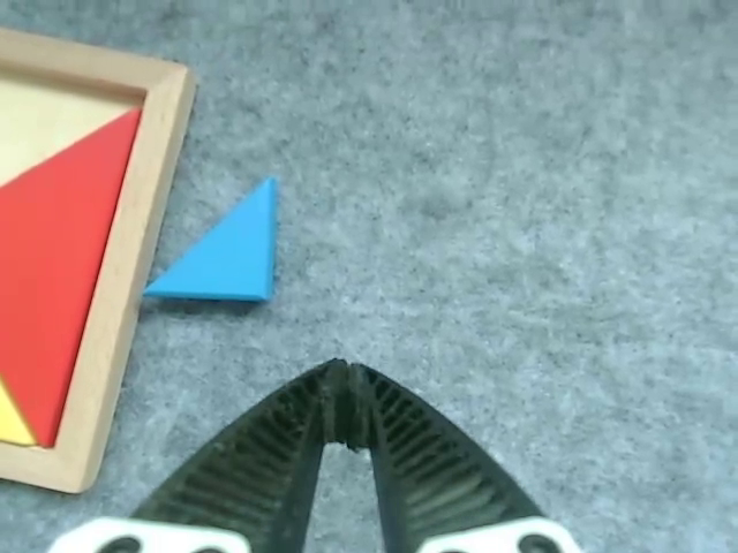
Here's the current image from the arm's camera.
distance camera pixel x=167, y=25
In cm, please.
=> 15.9 cm
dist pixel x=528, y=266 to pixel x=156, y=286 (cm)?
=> 10.4 cm
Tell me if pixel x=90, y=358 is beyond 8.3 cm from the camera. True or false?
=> True
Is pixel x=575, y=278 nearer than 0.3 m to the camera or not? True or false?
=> True
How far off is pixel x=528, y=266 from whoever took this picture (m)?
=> 0.151 m
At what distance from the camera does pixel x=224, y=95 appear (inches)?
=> 6.2 in
